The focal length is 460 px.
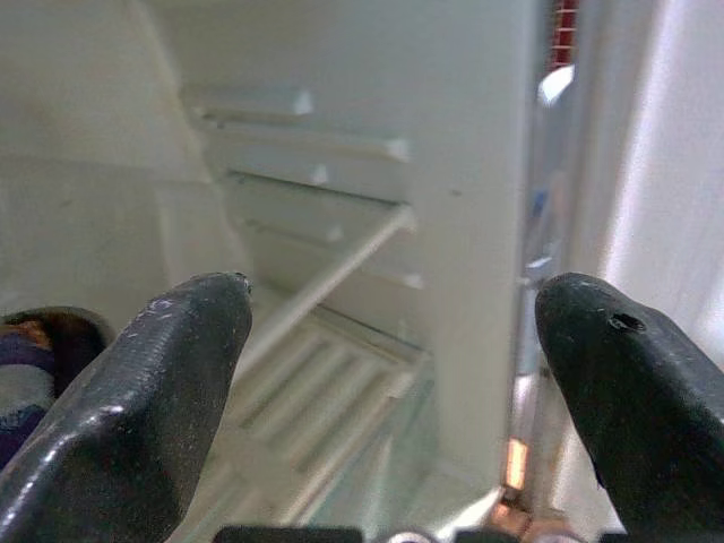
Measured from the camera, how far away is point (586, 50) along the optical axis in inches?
9.50

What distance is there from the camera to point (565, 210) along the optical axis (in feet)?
1.01

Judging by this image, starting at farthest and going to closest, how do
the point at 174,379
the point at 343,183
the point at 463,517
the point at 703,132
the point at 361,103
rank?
1. the point at 463,517
2. the point at 343,183
3. the point at 361,103
4. the point at 703,132
5. the point at 174,379

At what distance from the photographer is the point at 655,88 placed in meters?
0.23

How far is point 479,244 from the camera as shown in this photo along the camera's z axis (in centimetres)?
36.9

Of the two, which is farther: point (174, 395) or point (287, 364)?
point (287, 364)

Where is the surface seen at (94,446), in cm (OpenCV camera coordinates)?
(-3.3, 2.1, 5.4)

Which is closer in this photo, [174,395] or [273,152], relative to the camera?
[174,395]

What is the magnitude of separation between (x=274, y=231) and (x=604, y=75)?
1.193ft

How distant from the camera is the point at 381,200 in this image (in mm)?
396

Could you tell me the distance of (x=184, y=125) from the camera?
477 mm

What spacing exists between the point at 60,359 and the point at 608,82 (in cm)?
34.4

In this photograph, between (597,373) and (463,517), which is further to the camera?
(463,517)

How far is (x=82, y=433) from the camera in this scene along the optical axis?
0.177 feet

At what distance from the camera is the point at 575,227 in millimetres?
308

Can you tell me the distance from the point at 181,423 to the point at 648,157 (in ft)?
0.89

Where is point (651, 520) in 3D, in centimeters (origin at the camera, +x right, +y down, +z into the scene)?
(4.1, 3.6, 6.7)

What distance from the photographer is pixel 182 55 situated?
0.43m

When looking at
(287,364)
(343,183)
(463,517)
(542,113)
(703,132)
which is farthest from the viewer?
(463,517)

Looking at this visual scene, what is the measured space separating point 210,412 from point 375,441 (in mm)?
406

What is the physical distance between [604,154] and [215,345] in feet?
0.84

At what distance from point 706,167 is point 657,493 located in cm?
23.8

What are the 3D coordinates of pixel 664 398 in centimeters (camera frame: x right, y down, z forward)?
(4.1, 1.7, 6.3)
